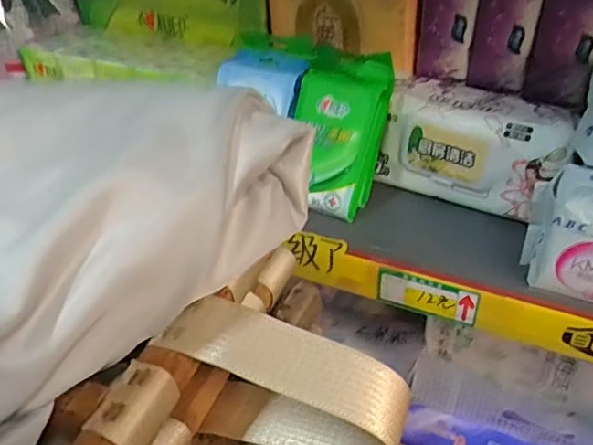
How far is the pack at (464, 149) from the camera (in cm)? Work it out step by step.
Opposite edges: (388, 115), (569, 161)
Physical span: about 18.6 cm
Apparent span = sqrt((569 - 388)^2 + (161 - 115)^2) = 187 px
Focal length: about 580 px
Distance = focal length * physical span / apparent span = 580 * 18.6 / 187 = 57.7 cm
